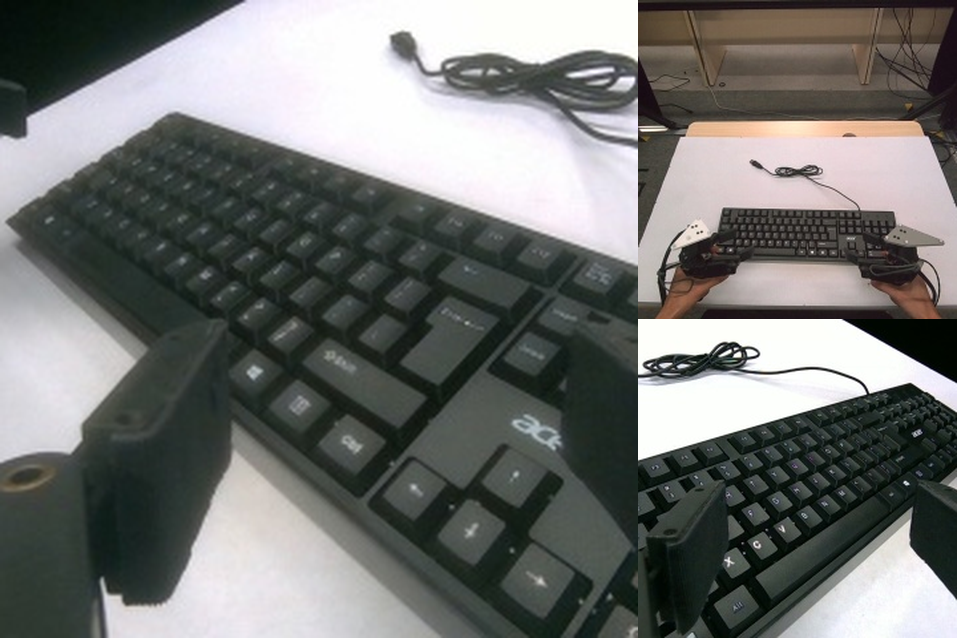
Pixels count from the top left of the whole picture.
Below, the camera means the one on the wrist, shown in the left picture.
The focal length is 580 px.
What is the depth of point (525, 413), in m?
0.171
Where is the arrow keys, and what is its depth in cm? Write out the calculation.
Pixel: (487, 511)
Opposite edges: (455, 553), (487, 511)
Apparent span = √((487 − 455)² + (553 − 511)²) = 53 px
Actual span ≈ 1.4 cm
Depth = focal length × actual span / apparent span = 580 × 1.4 / 53 = 15.3 cm
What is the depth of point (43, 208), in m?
0.327
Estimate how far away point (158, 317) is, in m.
0.238
